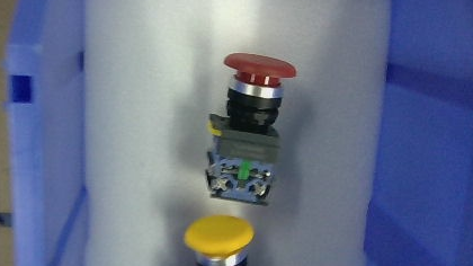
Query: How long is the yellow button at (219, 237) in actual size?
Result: 1.6 inches.
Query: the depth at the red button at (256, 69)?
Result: 11.2 inches.
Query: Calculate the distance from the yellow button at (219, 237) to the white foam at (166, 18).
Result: 5.3 inches.
